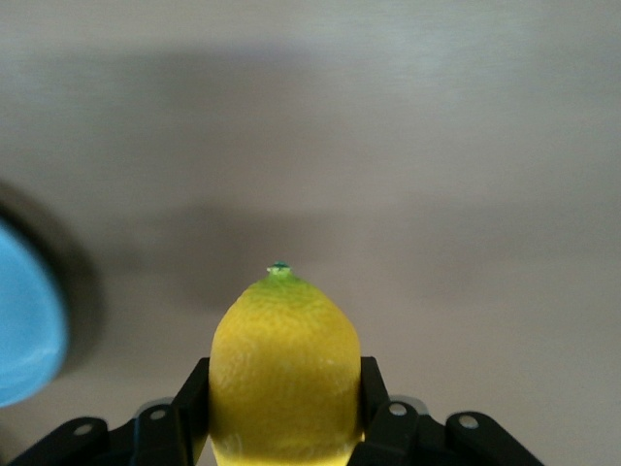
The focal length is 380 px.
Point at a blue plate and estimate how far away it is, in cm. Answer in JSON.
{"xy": [33, 313], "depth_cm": 28.3}
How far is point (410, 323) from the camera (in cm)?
29.8
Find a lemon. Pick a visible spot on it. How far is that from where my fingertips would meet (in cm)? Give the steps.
Where the fingertips would meet: pixel (288, 371), depth ≈ 16.4 cm
Lemon: pixel (285, 361), depth ≈ 12.2 cm
Forward = object depth − fingertip depth = 12.2 − 16.4 = -4.2 cm
Right of the fingertips ≈ 0.2 cm
Down from the fingertips ≈ -1.8 cm
Straight-line distance = √(forward² + right² + down²) = √((-4.2)² + 0.2² + (-1.8)²) = 4.6 cm
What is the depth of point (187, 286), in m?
0.29
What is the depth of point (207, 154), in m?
0.24
